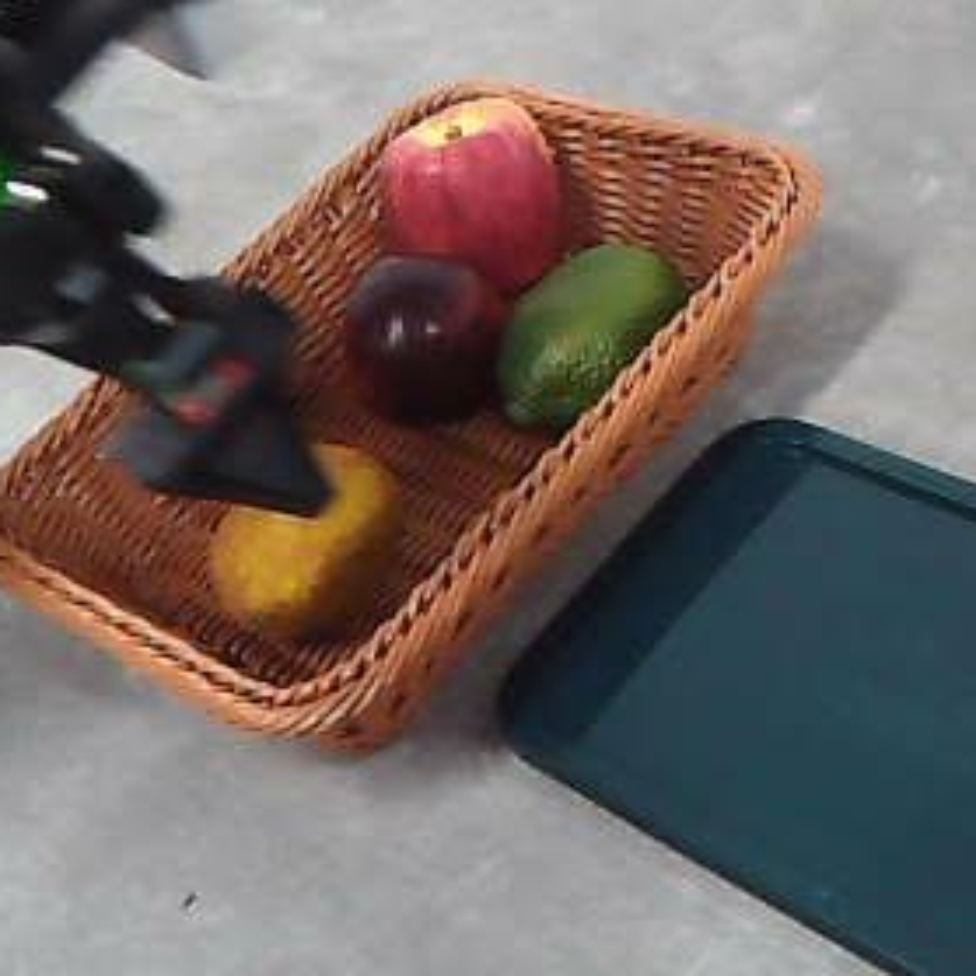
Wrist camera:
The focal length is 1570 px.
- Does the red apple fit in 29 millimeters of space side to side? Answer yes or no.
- no
